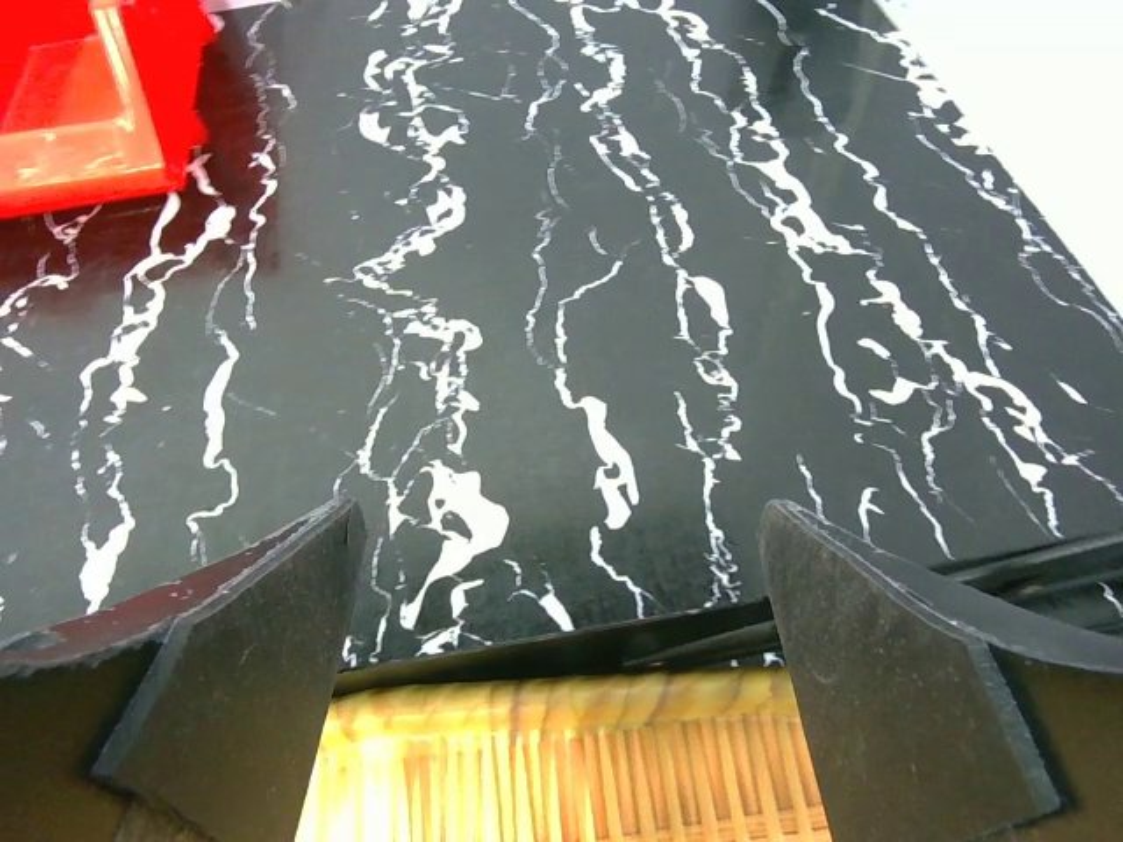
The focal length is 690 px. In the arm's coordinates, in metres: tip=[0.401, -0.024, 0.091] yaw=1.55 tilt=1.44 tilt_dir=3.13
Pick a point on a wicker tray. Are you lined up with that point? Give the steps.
Wicker tray: pixel (465, 749)
Where the gripper would land if it went straight down: (579, 624)
Offset right in the picture ≈ -0.022 m
Offset up in the picture ≈ -0.042 m
Picture right, in the arm's axes = (cos(yaw), sin(yaw)) = (cos(1.55), sin(1.55)) = (0.021, 1.000)
Picture up, in the arm's axes = (-sin(yaw), cos(yaw)) = (-1.000, 0.021)
Move = offset right × picture right + offset up × picture up = -0.022 × (0.021, 1.000) + (-0.042) × (-1.000, 0.021) = (0.042, -0.023) m
New position = tip + move = (0.401, -0.024) + (0.042, -0.023) = (0.443, -0.047) m
Distance to move = √(0.042² + (-0.023)²) = 0.048 m
Lined up (within 0.02 m)? 0.048 ≥ 0.02, so no
